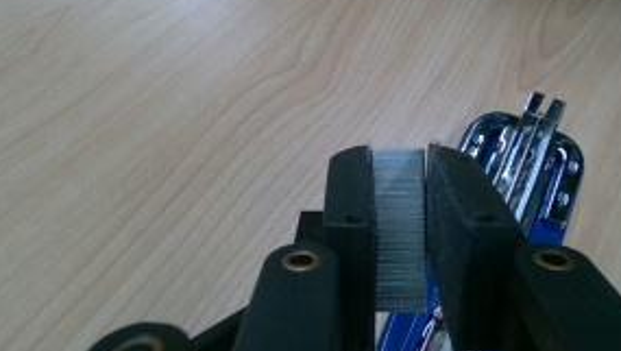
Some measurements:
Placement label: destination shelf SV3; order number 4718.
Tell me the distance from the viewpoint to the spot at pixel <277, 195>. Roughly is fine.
232 mm
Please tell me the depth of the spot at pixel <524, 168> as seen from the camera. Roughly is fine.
203 mm
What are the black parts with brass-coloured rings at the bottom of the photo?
They are parts of the gripper.
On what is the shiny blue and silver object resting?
The shiny blue and silver object is resting on a light brown surface with a wood-grain pattern.
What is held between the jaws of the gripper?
The gripper is holding a grey, finely ribbed piece that appears to be metal.
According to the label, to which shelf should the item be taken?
Shelf SV3
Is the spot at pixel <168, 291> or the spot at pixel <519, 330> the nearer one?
The spot at pixel <519, 330>
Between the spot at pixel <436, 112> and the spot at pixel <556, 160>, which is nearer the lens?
The spot at pixel <556, 160>
